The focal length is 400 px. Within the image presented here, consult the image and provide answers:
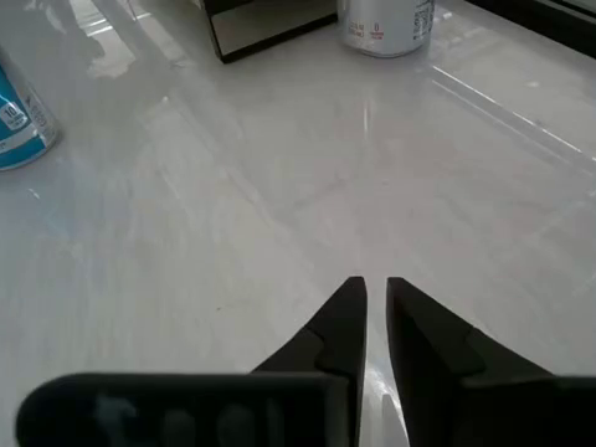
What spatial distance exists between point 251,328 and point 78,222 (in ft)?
0.361

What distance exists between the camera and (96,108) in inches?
10.57

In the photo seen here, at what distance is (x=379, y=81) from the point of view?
245 millimetres

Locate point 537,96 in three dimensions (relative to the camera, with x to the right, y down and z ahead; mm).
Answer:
(135, -72, 214)

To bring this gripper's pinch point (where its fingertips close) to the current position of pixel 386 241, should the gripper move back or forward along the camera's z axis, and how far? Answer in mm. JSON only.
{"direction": "forward", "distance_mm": 61}

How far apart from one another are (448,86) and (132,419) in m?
0.243

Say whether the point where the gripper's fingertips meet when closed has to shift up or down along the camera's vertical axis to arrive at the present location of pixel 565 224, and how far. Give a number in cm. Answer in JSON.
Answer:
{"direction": "up", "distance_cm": 1.9}

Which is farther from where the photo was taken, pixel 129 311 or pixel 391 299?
pixel 129 311

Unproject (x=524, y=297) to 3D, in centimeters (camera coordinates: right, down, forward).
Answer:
(8.4, 2.8, 14.1)

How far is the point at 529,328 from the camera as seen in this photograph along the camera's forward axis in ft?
0.437

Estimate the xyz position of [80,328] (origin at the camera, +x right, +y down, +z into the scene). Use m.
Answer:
(-0.085, 0.041, 0.166)

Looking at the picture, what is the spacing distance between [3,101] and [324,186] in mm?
177

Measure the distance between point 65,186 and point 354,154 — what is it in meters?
0.153

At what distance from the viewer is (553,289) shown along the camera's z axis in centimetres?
14.1

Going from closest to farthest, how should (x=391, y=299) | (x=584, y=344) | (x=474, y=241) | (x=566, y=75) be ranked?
(x=391, y=299) → (x=584, y=344) → (x=474, y=241) → (x=566, y=75)

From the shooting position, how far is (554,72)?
0.740ft

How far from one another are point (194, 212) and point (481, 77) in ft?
0.602

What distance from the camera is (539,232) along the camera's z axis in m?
0.157

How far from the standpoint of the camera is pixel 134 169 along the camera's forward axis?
0.225 metres

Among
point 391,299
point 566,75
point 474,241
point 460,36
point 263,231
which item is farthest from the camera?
point 460,36

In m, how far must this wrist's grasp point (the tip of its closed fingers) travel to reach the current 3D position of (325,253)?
0.063

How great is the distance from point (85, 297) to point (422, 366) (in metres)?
0.151

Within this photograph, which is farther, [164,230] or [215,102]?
[215,102]

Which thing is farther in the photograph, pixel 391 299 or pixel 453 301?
pixel 453 301

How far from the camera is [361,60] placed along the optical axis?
0.866 ft

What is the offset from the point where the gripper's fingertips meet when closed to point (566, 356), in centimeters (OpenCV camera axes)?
(6.8, 2.6, 1.7)

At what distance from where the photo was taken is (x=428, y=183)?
0.608 ft
